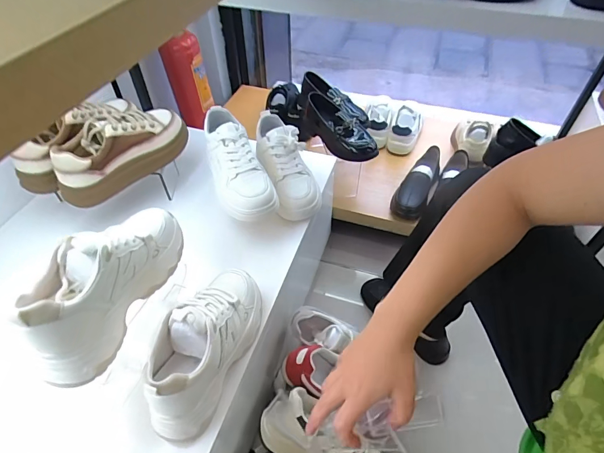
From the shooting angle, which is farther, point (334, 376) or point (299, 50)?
point (299, 50)

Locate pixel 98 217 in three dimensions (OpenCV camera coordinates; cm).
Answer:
(-41.1, -1.8, 76.0)

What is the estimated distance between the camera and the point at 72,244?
0.394 metres

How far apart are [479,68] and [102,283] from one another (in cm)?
234.2

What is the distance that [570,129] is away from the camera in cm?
110.0

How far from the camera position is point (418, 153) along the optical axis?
1.121 metres

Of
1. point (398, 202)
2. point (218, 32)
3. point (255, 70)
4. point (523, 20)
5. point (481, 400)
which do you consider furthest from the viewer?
point (255, 70)

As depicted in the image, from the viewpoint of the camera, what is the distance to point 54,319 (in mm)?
358

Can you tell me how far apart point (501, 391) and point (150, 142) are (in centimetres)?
84.6

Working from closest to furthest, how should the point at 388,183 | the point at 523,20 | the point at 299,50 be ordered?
the point at 523,20 < the point at 388,183 < the point at 299,50

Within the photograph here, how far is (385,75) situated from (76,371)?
2035mm

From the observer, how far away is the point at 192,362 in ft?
1.558

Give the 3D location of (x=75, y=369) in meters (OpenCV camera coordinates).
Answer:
(-0.240, 0.152, 0.398)

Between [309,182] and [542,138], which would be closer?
[309,182]

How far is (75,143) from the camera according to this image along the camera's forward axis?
622 mm

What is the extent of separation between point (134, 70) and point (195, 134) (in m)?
0.207

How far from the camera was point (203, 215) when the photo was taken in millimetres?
852

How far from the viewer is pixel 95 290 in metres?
0.394

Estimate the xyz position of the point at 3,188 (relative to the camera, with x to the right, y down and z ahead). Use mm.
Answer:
(-509, -64, 641)

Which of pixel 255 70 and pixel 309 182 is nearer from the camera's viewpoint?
pixel 309 182

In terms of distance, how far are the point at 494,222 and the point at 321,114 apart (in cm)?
66.0

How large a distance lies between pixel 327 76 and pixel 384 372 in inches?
81.33

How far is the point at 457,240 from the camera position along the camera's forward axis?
39.1 centimetres
